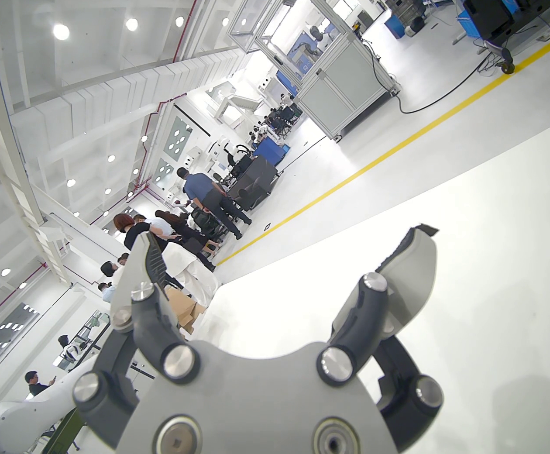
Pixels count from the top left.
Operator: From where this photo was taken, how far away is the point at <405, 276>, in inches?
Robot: It's 3.1 in away.
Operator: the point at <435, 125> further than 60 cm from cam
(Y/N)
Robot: Y
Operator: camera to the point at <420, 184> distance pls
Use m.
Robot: Roughly 1.234 m.
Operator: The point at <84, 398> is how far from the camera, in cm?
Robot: 5.5 cm.
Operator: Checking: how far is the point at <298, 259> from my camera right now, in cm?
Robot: The point at <298, 259> sits about 54.6 cm away.
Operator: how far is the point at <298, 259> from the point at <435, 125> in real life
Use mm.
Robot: Roughly 1660 mm in a straight line.
